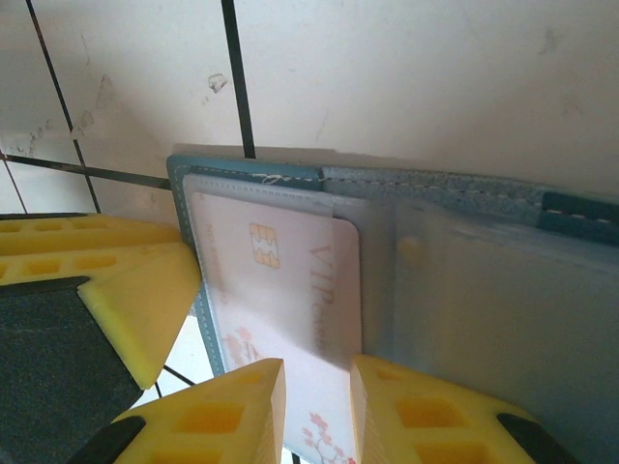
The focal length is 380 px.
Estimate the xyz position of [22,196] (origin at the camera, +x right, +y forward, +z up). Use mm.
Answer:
(-170, 224, 23)

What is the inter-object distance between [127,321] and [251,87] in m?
0.066

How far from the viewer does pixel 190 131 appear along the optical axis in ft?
0.365

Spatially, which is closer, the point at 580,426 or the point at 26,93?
the point at 580,426

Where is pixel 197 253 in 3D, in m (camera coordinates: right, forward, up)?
(-0.035, 0.121, -0.006)

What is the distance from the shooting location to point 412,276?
8.0cm

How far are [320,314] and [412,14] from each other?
6.8 cm

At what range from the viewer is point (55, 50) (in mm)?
138

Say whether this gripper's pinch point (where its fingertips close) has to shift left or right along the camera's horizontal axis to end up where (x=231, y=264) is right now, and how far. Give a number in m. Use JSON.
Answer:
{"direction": "left", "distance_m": 0.025}

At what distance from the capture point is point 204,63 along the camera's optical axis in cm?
9.7

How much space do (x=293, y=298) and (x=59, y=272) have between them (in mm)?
59

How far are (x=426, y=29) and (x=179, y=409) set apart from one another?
78 mm

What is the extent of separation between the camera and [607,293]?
0.198 ft

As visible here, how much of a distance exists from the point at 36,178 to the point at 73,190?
0.041m

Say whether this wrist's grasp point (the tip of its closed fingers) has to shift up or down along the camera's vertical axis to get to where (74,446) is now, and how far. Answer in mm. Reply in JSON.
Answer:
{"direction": "down", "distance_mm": 19}

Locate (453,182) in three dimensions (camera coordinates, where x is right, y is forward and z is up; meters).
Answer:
(0.027, 0.070, 0.010)

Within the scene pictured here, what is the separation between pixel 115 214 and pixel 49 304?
0.083 m

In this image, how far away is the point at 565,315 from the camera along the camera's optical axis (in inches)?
2.58

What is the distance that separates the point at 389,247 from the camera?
8.0 centimetres

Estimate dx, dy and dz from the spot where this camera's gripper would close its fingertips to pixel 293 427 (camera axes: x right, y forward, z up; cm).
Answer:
(-0.7, 3.4, -3.0)

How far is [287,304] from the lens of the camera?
0.104 m

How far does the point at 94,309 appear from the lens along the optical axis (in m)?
0.090

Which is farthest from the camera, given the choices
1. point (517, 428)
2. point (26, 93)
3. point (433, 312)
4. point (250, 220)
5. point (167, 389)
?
point (167, 389)

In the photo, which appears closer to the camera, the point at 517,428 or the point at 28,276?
the point at 517,428

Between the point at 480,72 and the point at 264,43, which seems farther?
the point at 264,43

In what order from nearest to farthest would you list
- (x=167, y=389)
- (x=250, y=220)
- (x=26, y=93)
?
(x=250, y=220), (x=26, y=93), (x=167, y=389)

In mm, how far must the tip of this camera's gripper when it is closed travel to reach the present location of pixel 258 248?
36
